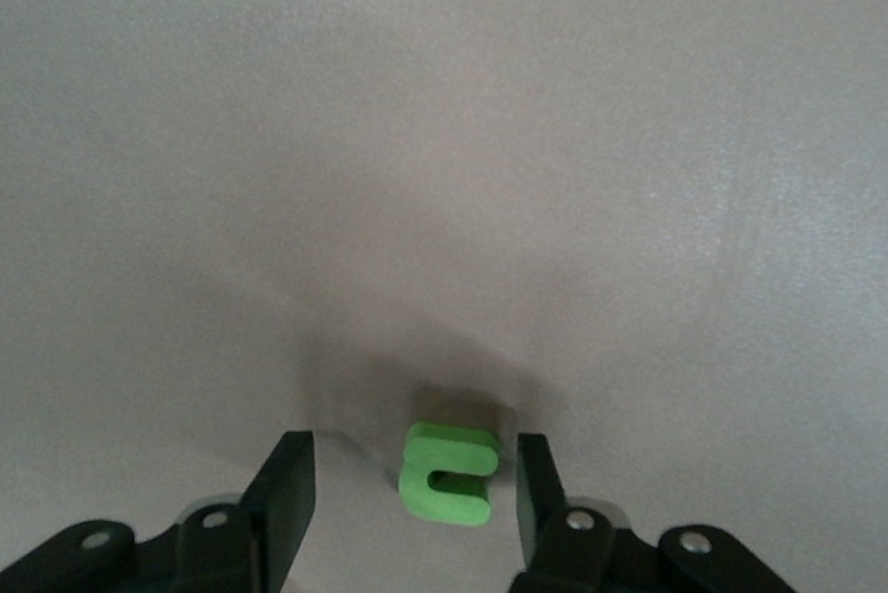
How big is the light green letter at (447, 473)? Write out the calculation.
Actual size ~ 2.4 cm
Opposite edges: (441, 521), (455, 426)
Size in the image = sqrt((455 - 441)**2 + (521 - 426)**2) = 96 px
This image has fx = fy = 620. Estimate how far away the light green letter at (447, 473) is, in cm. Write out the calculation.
Depth = focal length * actual size / size in the image = 620 * 2.4 / 96 = 15.5 cm
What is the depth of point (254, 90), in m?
0.146
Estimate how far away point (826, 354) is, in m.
0.155
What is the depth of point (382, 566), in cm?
16.9
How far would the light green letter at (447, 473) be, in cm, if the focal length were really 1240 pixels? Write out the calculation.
Depth = focal length * actual size / size in the image = 1240 * 2.4 / 96 = 31.0 cm
